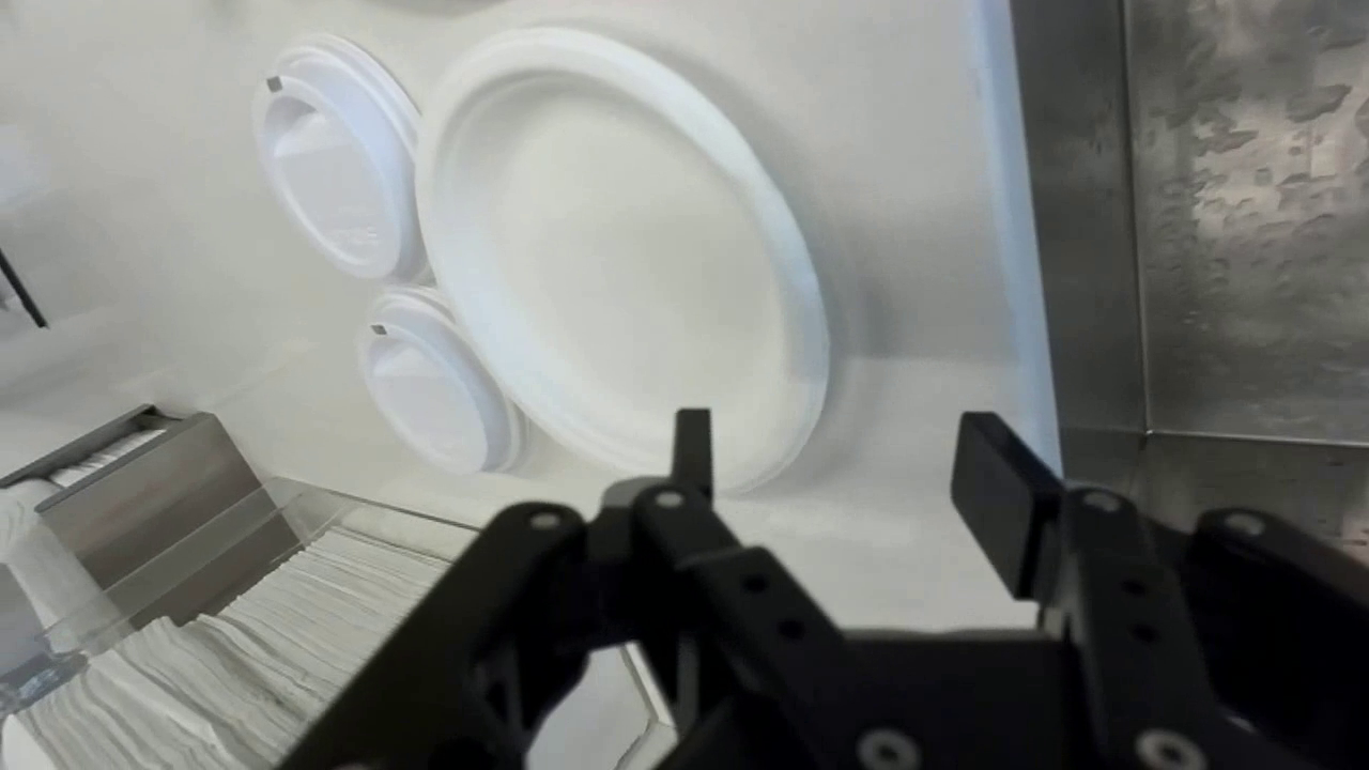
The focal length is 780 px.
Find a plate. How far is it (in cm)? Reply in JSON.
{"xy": [631, 257], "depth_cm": 23.6}
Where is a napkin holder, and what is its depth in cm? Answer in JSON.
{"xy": [171, 482], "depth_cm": 53.5}
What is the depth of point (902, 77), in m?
0.169
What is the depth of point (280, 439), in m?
0.503
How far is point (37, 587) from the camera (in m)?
0.497
